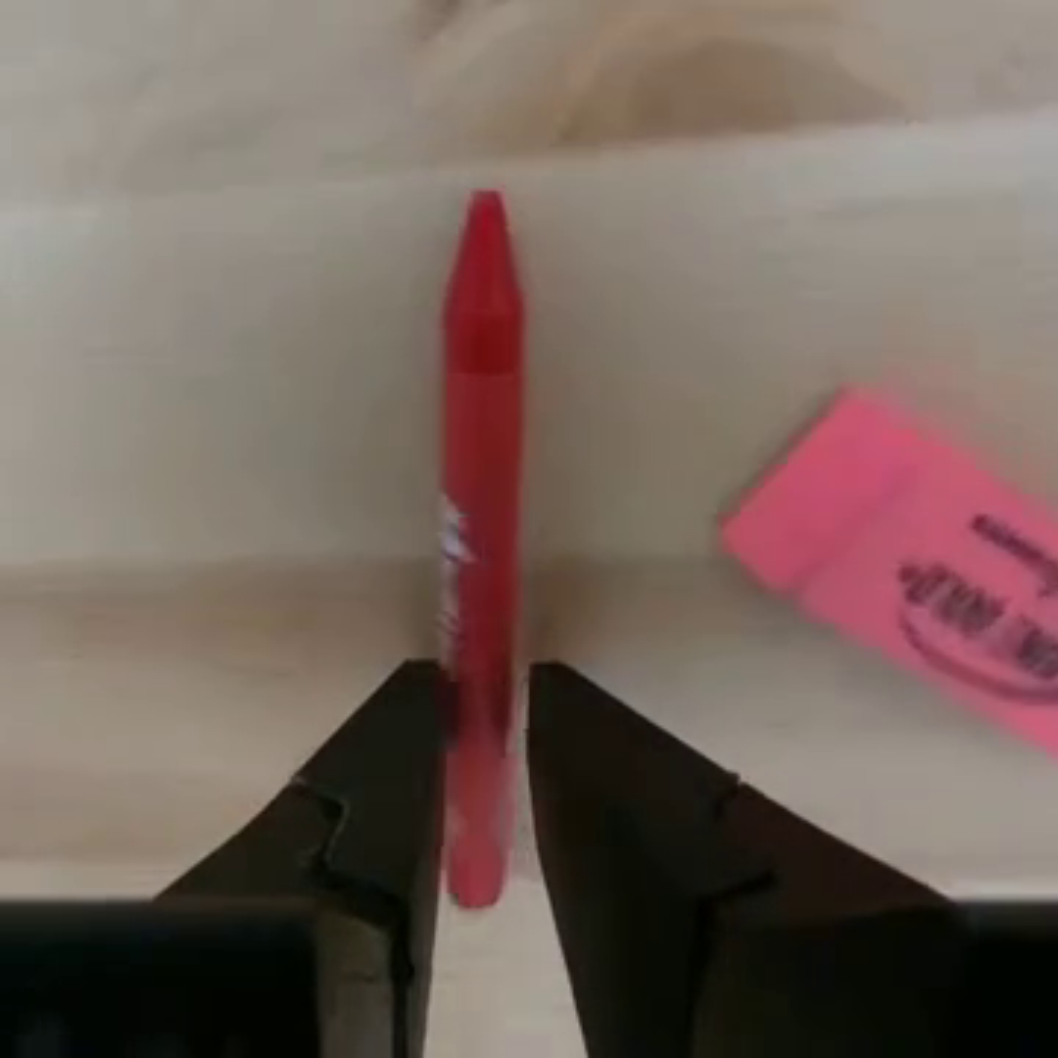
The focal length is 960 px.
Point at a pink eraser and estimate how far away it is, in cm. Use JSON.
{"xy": [985, 615], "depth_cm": 9.3}
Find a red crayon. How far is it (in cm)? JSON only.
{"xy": [480, 442], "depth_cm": 9.1}
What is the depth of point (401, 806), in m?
0.070
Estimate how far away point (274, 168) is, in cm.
8.4
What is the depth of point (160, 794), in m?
0.128
